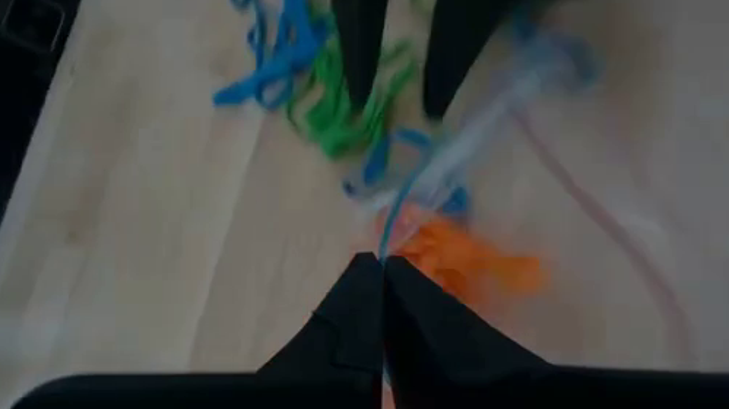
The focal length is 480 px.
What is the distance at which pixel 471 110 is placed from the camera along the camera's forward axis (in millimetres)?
257

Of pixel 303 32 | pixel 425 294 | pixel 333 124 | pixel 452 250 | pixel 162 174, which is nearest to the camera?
pixel 425 294

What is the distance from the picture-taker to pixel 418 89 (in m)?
0.27

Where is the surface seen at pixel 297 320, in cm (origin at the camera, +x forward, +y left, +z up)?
(27.1, 3.9, -6.6)

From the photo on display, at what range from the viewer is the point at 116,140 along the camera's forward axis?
36.0 cm

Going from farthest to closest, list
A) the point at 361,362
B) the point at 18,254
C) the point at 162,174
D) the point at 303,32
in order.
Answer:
the point at 18,254 > the point at 162,174 > the point at 303,32 > the point at 361,362

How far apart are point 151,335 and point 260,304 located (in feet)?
0.29

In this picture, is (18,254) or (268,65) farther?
(18,254)

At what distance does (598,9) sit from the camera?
0.798ft

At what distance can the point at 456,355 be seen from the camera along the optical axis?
0.06 metres

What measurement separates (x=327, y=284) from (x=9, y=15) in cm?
35.7

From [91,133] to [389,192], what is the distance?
268mm

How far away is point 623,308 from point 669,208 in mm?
49

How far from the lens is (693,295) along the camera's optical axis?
0.21 meters

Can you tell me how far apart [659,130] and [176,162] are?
0.29 meters

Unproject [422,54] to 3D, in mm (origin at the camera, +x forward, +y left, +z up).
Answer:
(274, -33, 86)

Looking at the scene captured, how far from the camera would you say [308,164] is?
0.947ft

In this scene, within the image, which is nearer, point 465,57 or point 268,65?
point 465,57

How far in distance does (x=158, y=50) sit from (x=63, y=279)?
0.20 m

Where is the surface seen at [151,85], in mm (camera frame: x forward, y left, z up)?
(357, 167, 93)

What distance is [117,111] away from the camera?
14.44 inches

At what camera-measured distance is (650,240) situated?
0.22 meters

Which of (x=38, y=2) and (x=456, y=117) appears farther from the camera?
(x=38, y=2)
